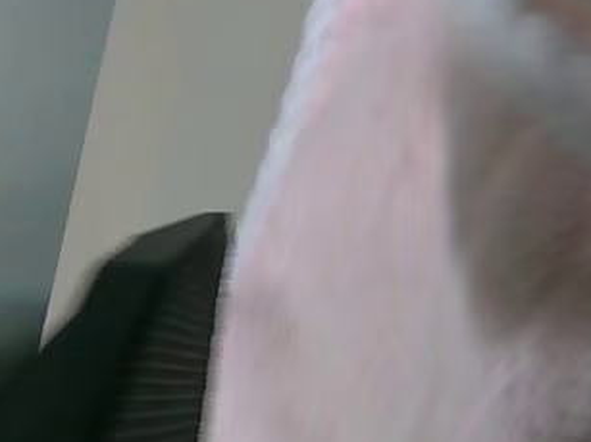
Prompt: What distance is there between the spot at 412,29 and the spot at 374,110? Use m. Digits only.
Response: 0.018

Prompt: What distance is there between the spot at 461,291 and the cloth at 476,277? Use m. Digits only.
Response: 0.005

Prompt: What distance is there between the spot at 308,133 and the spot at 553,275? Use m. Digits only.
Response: 0.067

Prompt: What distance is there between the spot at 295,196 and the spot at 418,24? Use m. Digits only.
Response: 0.048

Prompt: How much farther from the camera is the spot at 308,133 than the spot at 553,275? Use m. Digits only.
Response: 0.057

